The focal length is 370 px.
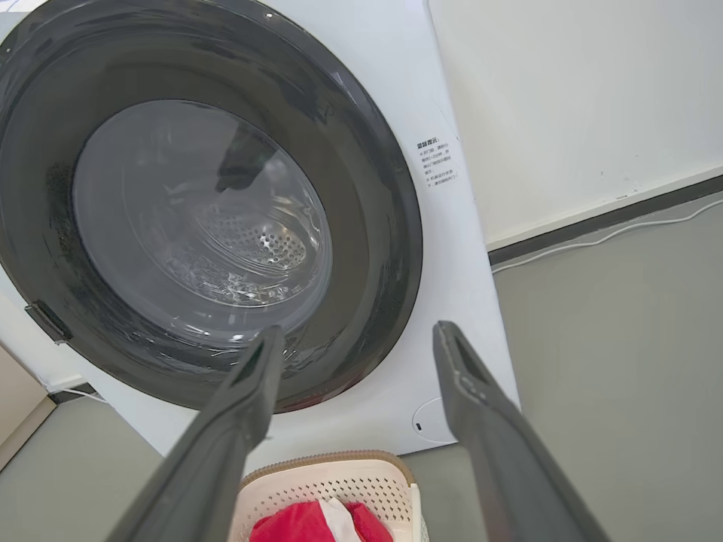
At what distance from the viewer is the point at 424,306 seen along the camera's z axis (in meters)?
0.450

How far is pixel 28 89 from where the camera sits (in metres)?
0.299

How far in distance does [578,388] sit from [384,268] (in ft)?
1.461

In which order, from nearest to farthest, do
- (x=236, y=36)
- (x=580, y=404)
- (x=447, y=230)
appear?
1. (x=236, y=36)
2. (x=447, y=230)
3. (x=580, y=404)

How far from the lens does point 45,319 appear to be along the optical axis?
0.430 m

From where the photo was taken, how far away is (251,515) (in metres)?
0.530

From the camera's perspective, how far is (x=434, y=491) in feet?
1.822

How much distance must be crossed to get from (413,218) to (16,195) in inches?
16.01

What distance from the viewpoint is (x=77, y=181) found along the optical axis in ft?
1.228

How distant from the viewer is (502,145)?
0.793 metres

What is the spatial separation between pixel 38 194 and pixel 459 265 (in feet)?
1.503

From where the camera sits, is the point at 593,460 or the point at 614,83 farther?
the point at 614,83

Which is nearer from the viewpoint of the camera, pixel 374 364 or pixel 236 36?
pixel 236 36

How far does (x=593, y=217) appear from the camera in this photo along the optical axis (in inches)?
34.60

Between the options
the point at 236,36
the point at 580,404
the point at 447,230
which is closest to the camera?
the point at 236,36

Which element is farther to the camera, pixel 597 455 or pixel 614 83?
pixel 614 83

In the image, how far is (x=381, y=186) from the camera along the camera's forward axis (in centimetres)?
33.6

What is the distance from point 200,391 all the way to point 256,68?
0.404 m

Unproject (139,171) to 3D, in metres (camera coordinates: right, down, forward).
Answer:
(-0.239, -0.108, 0.388)

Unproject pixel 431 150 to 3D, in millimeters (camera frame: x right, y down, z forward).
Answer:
(68, -117, 360)

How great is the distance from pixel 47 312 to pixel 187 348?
0.170m

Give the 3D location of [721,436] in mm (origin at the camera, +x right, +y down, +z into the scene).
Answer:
(470, 216, 472)

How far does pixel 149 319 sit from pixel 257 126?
30.7 cm
